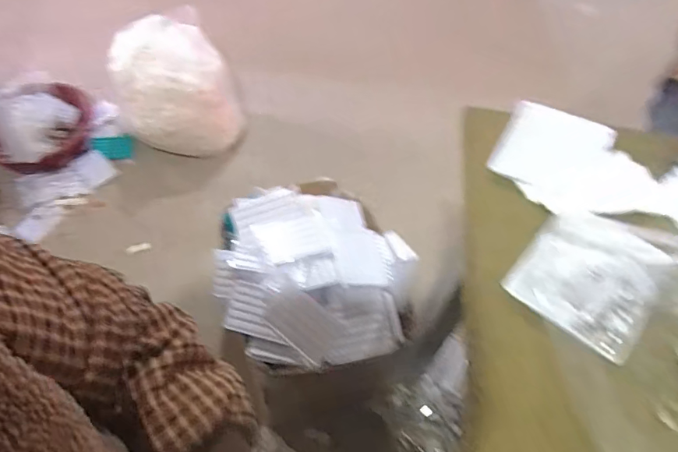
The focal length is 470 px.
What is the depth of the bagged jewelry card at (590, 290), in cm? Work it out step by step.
Edge pixels: (540, 229), (657, 308)
Physical size ≈ 12.0 cm
Size in the image = √((657 − 540)² + (308 − 229)²) = 141 px
Distance from the camera = focal length × physical size ÷ size in the image = 470 × 12.0 ÷ 141 = 40.0 cm
